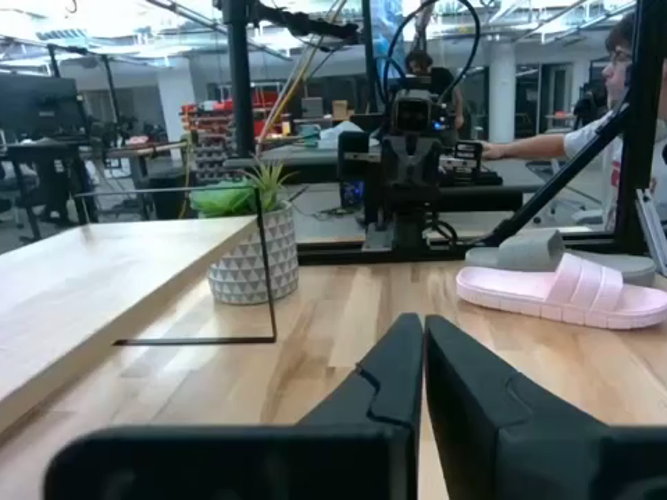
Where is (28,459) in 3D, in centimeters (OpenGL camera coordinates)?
(-21.1, -14.6, -33.3)

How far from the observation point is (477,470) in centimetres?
6.2

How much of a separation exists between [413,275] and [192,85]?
417.0 centimetres

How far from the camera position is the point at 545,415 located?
0.057 m

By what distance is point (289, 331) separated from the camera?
1.468ft

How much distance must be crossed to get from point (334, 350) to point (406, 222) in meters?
0.337

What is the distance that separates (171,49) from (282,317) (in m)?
4.277

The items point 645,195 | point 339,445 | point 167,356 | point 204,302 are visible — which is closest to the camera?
point 339,445

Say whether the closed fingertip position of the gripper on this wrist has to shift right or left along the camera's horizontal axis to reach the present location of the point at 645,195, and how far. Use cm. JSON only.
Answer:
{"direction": "right", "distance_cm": 46.0}

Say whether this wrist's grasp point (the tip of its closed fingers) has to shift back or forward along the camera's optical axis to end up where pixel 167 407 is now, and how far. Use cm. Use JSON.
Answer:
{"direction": "forward", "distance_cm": 25.7}

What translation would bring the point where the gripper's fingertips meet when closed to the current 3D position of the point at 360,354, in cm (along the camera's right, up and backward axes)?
(0.3, -7.2, -28.8)

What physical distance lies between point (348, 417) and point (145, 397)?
0.368m

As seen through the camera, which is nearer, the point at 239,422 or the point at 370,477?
the point at 370,477

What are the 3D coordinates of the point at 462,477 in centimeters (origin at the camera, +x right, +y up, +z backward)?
(2.1, -3.6, -6.9)

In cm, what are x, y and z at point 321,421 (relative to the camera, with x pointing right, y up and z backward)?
(-0.1, -2.2, -5.9)

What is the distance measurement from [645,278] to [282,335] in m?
0.405

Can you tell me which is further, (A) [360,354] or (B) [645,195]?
(B) [645,195]

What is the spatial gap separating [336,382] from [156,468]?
0.340 metres

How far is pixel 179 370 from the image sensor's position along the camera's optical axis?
0.408 meters

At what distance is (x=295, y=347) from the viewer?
41.8 centimetres

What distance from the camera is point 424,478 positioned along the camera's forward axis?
269mm

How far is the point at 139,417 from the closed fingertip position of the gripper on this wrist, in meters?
0.322

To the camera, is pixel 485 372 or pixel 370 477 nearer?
pixel 370 477

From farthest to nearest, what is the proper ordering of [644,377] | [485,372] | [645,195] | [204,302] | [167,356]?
[645,195] → [204,302] → [167,356] → [644,377] → [485,372]

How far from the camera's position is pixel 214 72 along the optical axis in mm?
4123

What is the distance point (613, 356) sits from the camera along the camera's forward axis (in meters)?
0.348

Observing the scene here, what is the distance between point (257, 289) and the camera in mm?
521
